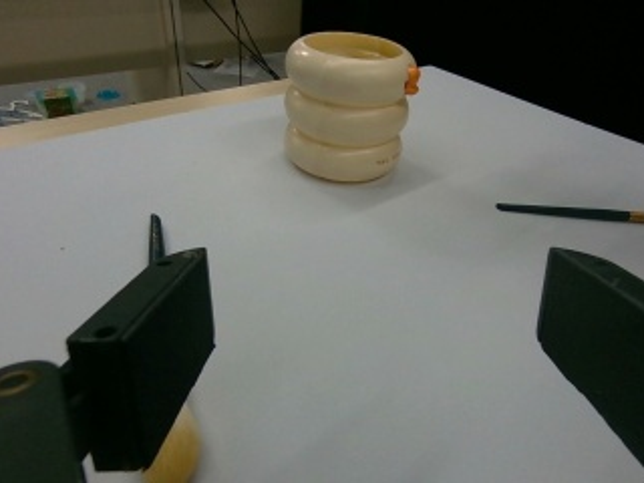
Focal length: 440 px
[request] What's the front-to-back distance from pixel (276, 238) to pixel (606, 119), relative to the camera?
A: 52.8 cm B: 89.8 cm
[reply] A: 52.8 cm
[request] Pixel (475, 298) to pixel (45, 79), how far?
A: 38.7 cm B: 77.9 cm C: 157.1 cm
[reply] C: 157.1 cm
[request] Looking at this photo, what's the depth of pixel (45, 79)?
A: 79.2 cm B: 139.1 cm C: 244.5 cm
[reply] B: 139.1 cm
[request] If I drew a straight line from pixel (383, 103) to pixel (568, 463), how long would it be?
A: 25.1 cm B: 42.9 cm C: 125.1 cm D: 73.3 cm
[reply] A: 25.1 cm
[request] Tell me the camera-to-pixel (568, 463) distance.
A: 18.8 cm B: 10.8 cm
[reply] A: 18.8 cm
